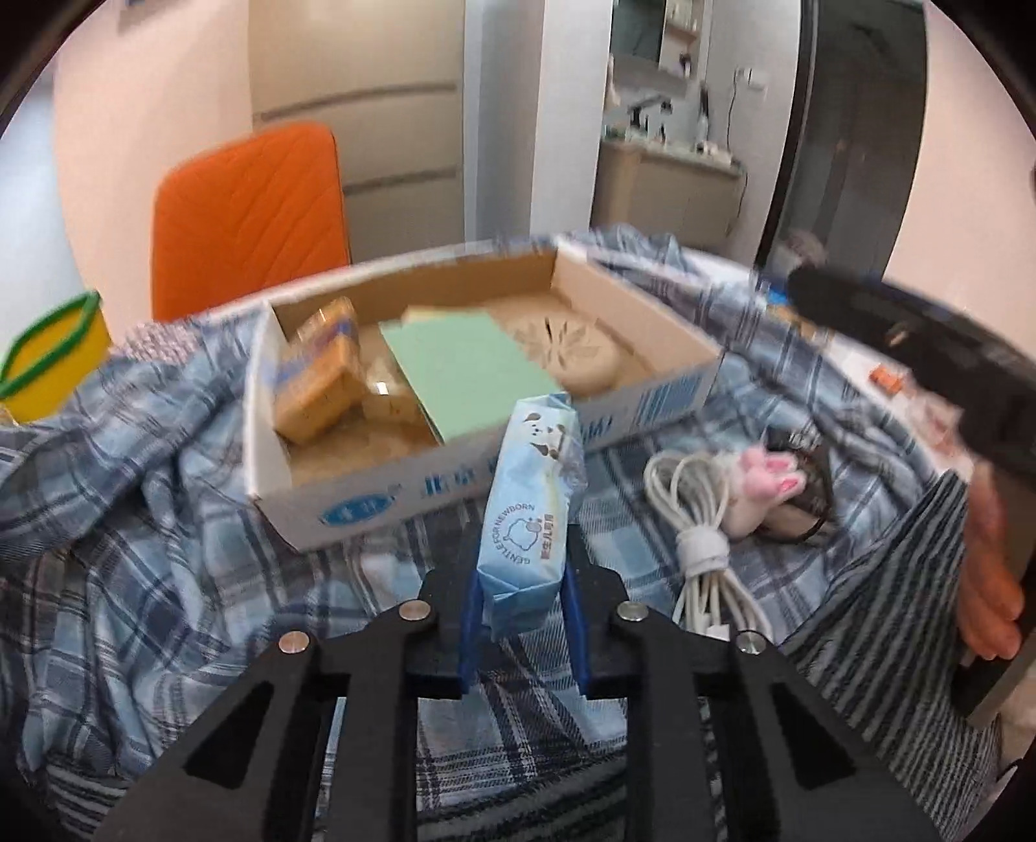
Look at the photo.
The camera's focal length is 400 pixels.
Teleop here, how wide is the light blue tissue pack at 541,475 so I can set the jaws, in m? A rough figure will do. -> About 0.02 meters.
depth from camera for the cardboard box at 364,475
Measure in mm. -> About 135 millimeters.
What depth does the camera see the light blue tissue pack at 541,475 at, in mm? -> About 118 millimeters.
